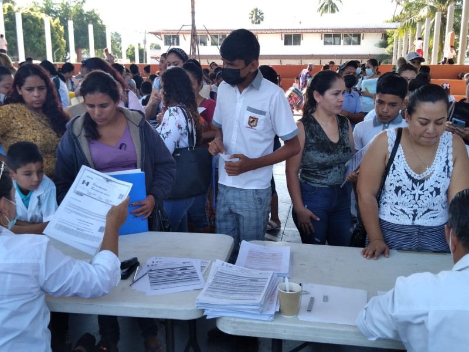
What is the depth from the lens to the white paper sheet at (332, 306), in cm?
154.3
